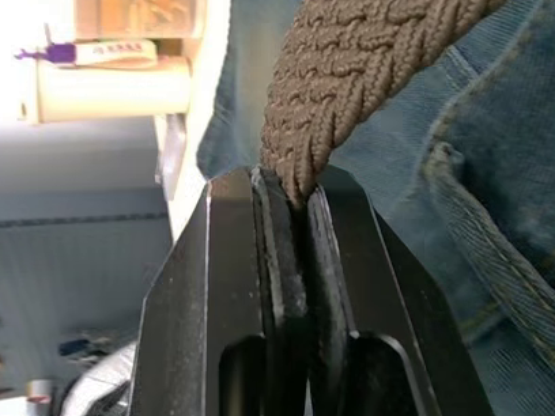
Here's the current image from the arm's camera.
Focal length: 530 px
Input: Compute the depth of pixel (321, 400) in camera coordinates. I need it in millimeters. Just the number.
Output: 65
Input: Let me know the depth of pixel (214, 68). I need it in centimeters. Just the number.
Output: 47.0
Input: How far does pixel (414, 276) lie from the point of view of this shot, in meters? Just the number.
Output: 0.067
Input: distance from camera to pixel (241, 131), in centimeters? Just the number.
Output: 39.7
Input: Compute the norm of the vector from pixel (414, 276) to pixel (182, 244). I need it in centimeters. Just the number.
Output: 3.0
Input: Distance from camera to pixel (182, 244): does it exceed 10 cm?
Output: No.
